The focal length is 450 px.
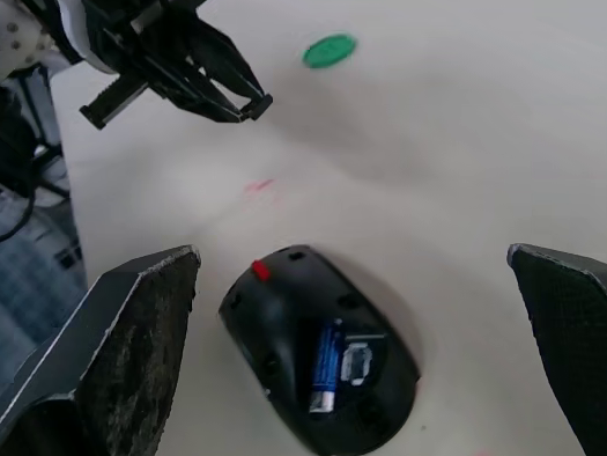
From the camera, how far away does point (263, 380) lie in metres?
0.187

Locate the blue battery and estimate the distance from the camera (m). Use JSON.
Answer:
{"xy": [328, 369], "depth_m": 0.181}

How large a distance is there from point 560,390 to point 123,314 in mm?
78

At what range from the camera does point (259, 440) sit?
0.193m

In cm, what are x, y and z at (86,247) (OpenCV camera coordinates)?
(-16.1, 1.4, 33.3)

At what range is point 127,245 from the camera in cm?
31.6

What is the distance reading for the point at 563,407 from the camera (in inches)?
3.22

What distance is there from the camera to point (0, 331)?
68.1 centimetres

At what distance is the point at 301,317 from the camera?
0.624 feet

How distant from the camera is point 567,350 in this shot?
0.261 feet

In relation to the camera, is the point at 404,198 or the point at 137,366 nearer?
the point at 137,366

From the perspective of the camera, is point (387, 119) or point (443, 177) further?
point (387, 119)

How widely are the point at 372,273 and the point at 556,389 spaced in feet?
0.479

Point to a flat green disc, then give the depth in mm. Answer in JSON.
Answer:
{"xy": [328, 50], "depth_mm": 405}

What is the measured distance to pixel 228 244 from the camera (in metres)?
0.281

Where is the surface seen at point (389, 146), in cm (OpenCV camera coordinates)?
(5.5, -5.3, 29.2)

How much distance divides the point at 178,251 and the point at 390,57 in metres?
0.324

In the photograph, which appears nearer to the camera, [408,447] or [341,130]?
[408,447]

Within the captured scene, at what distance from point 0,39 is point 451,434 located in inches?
12.39
